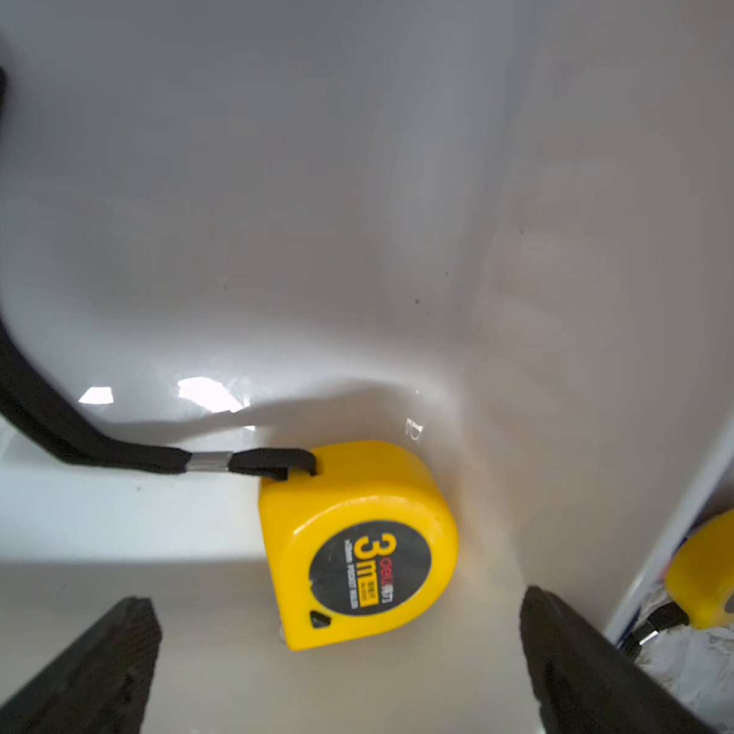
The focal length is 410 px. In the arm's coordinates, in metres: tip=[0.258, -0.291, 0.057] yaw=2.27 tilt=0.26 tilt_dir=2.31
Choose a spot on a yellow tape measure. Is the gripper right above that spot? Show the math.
Yellow tape measure: at (356, 526)
Where the gripper would land: (325, 561)
Error right in the picture ≈ 0.009 m
Error up in the picture ≈ 0.009 m
Picture right, in the arm's axes = (cos(yaw), sin(yaw)) = (cos(2.27), sin(2.27)) = (-0.644, 0.765)
Picture up, in the arm's axes = (-sin(yaw), cos(yaw)) = (-0.765, -0.644)
Move = error right · picture right + error up · picture up = 0.009 · (-0.644, 0.765) + 0.009 · (-0.765, -0.644) = (-0.013, 0.001) m
Goal = tip + move = (0.258, -0.291) + (-0.013, 0.001) = (0.245, -0.290) m
Length of the move = √((-0.013)² + 0.001²) = 0.013 m
Lined up (within 0.02 m)? 0.013 < 0.02, so yes
